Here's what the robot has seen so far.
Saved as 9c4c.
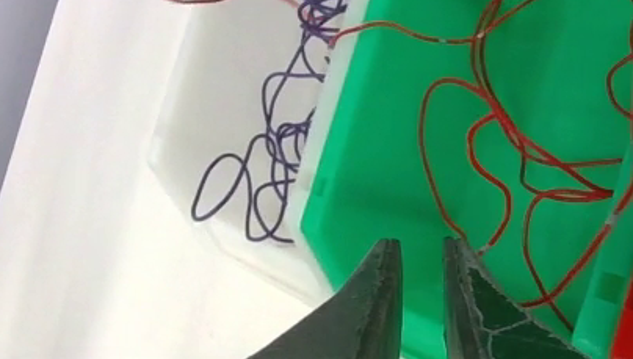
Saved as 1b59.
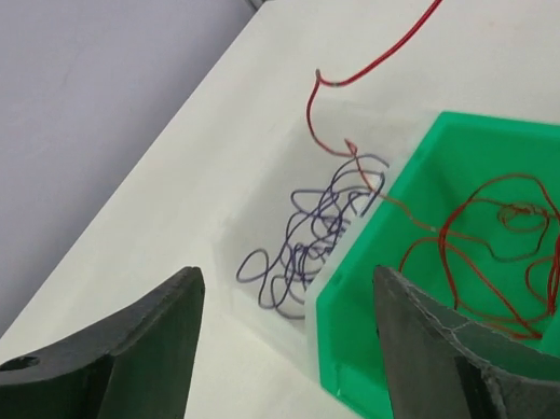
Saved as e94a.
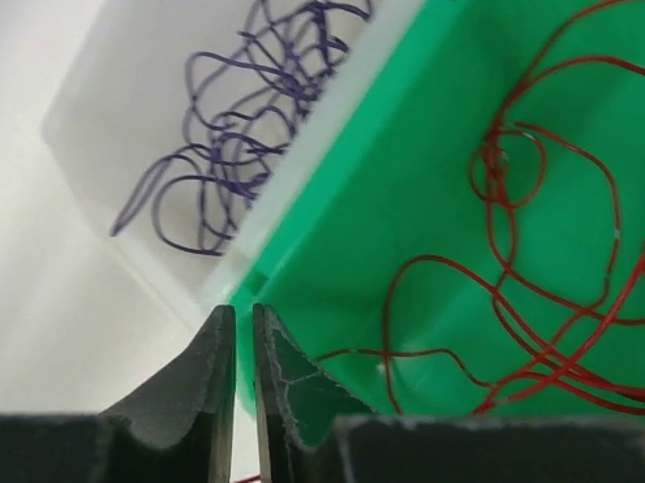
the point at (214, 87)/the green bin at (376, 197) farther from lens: the point at (214, 87)
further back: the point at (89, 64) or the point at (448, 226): the point at (89, 64)
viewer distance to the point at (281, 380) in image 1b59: 33.8 cm
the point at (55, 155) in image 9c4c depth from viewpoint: 61.4 cm
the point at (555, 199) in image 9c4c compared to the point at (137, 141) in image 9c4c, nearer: the point at (555, 199) in image 9c4c
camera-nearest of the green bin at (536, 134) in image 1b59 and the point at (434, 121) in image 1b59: the green bin at (536, 134) in image 1b59
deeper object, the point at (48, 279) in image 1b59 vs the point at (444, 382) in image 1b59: the point at (48, 279) in image 1b59
